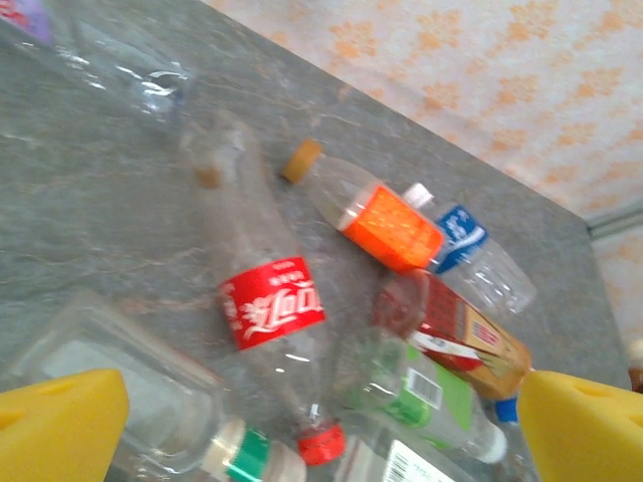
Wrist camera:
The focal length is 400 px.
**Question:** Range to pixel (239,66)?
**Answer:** Estimated at 381 millimetres.

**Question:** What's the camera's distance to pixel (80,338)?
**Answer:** Roughly 215 millimetres from the viewpoint.

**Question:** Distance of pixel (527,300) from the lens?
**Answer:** 375 millimetres, roughly.

